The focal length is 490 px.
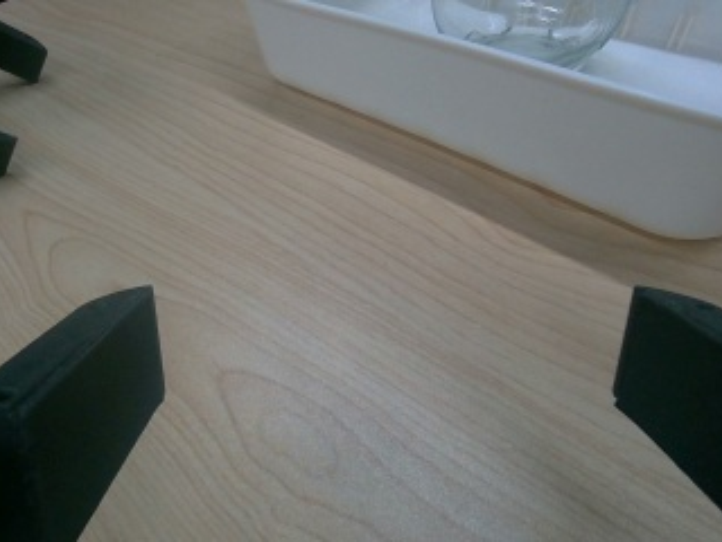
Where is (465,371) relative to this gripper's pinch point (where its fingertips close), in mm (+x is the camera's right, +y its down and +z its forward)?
(24, 22, 25)

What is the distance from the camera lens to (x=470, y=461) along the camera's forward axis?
122mm

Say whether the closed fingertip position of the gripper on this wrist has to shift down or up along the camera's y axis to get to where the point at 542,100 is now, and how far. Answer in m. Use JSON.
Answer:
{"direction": "up", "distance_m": 0.057}

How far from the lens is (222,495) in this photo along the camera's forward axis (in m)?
0.122

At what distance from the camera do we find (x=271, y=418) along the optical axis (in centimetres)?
13.4

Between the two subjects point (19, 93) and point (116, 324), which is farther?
point (19, 93)

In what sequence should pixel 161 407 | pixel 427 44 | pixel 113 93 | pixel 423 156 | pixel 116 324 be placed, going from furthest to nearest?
pixel 113 93 → pixel 423 156 → pixel 427 44 → pixel 161 407 → pixel 116 324

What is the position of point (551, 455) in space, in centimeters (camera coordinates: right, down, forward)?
(4.7, 4.5, 12.1)

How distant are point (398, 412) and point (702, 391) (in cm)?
7.3

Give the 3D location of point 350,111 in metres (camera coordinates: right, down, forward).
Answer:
(-0.005, -0.074, 0.228)

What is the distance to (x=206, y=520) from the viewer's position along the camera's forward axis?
0.118m

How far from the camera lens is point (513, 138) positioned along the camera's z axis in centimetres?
16.7

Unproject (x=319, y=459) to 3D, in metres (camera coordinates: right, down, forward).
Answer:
(-0.011, 0.048, 0.126)

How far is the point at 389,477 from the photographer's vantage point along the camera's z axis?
121 millimetres

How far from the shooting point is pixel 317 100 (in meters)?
0.237

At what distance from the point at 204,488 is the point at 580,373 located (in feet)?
0.341

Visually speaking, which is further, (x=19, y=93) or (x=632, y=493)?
(x=19, y=93)

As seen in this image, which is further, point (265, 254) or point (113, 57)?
point (113, 57)

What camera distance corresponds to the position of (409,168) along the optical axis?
0.198m

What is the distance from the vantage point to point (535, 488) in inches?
4.60

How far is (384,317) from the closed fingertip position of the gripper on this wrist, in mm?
40

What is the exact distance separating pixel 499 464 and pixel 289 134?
0.162 metres

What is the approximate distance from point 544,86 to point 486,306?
0.218 feet

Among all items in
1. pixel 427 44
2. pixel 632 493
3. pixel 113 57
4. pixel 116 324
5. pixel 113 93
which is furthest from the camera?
pixel 113 57

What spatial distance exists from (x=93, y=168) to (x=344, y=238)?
0.129 metres

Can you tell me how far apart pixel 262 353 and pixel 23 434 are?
0.308ft

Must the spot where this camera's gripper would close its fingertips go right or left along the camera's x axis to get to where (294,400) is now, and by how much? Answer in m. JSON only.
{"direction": "left", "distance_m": 0.024}
